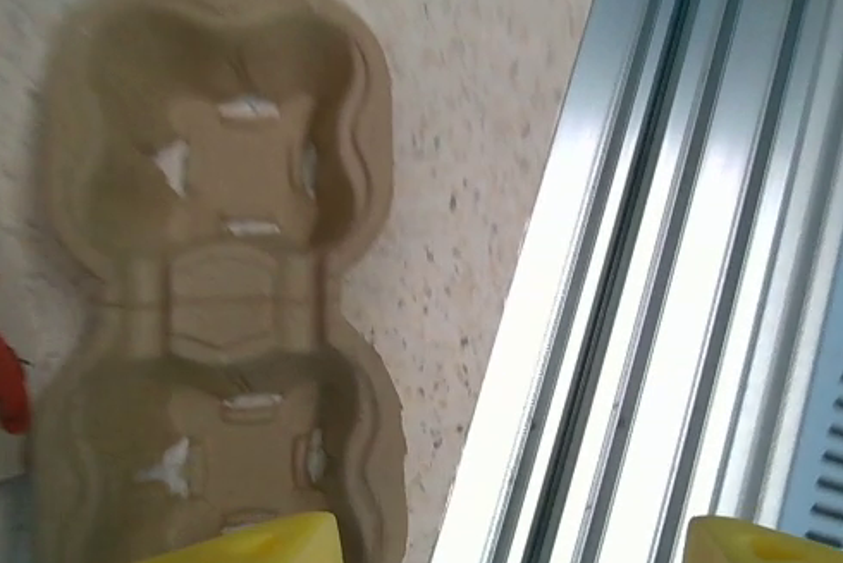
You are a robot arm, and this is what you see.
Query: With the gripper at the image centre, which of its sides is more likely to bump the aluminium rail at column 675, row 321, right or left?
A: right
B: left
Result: A
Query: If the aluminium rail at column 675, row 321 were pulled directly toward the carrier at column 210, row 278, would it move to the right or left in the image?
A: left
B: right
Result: A
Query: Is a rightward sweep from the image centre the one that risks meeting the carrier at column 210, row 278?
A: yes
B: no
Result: B
